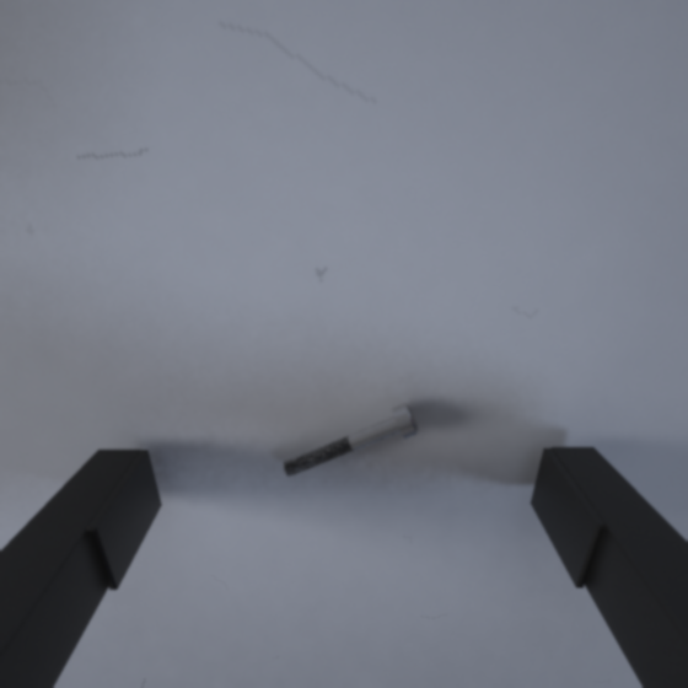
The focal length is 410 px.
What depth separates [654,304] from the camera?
65 millimetres

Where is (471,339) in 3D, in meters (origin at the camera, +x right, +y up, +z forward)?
(0.021, 0.001, 0.067)

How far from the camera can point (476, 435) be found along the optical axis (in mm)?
74

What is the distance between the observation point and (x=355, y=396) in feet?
0.23

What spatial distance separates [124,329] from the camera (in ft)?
0.21

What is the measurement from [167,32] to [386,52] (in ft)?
0.09

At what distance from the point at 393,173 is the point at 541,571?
0.09m

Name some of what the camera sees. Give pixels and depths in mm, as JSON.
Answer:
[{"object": "bolt", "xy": [355, 440], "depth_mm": 70}]

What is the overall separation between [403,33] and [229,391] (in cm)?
5.7

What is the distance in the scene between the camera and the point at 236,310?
6.4 cm

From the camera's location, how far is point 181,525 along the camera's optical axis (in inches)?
3.24

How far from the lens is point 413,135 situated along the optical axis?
0.179 feet

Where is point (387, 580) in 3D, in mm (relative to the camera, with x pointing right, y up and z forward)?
(10, -52, 90)

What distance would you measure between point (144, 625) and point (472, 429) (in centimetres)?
8.8

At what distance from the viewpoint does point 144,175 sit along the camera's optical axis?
5.6cm
